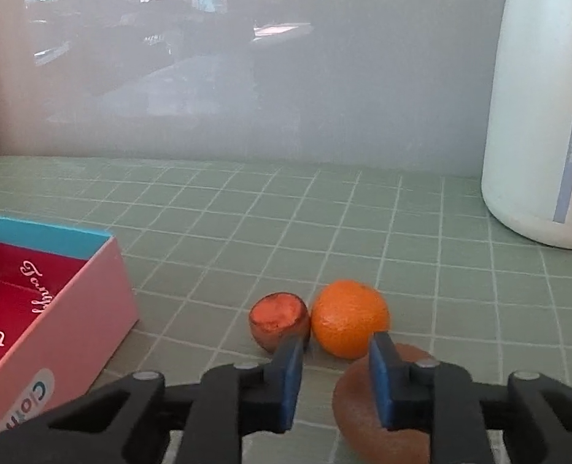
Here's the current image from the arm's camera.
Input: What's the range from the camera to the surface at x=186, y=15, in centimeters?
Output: 42.5
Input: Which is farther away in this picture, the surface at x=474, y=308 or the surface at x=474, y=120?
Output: surface at x=474, y=120
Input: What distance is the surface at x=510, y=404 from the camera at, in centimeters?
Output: 7.7
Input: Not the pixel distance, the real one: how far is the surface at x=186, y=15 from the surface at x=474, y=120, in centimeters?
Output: 30.4
